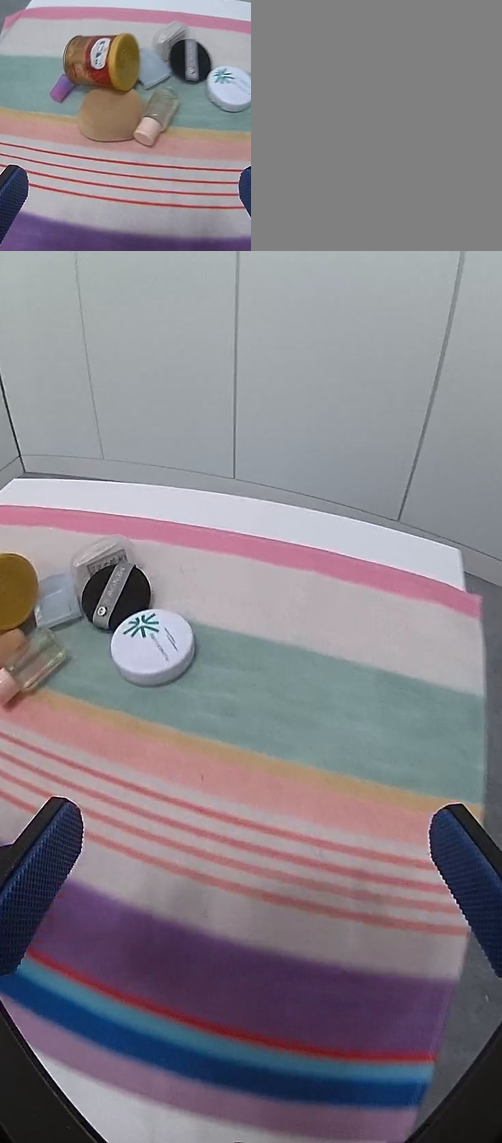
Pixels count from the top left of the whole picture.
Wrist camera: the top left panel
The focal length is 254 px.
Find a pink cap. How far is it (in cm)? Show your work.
Pixel: (147, 131)
Opposite edges: (140, 143), (154, 120)
Size in the image = √((154 − 140)² + (143 − 120)²) = 27 px
Physical size ≈ 2.5 cm
Depth = focal length × physical size ÷ size in the image = 254 × 2.5 ÷ 27 = 23.5 cm
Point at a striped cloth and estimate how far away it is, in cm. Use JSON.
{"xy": [135, 229], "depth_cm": 18.9}
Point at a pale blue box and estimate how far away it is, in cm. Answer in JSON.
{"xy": [153, 67], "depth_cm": 28.2}
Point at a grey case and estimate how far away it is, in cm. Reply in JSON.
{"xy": [168, 38], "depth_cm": 28.5}
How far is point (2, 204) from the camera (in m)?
0.080
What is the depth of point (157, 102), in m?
0.247
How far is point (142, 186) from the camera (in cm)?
21.3
